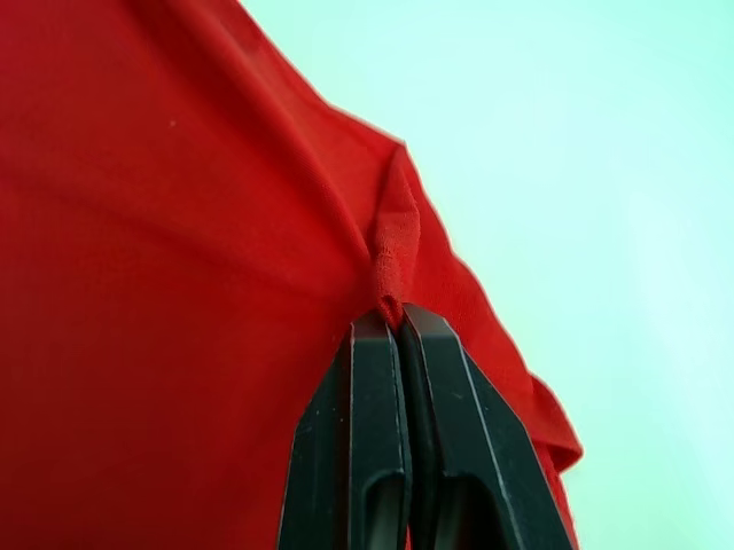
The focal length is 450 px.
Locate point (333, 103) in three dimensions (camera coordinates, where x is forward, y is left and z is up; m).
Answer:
(0.183, 0.013, 0.068)

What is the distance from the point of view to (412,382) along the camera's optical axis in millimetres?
70

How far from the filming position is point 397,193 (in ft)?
0.471

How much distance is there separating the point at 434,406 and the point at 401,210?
83 millimetres

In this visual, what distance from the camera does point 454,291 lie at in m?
0.131

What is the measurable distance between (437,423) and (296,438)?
0.76 inches

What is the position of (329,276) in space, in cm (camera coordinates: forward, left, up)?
(11.7, 0.9, -0.1)

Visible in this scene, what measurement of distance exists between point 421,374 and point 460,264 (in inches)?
3.01

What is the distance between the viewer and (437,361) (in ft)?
0.228

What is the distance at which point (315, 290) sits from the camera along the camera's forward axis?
0.381ft

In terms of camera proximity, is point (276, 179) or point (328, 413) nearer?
point (328, 413)

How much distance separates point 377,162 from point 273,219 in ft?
0.166

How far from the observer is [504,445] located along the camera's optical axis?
59 millimetres

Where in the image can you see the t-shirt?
(171, 251)

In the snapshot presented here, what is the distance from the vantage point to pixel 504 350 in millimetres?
134

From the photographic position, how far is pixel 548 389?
136 mm
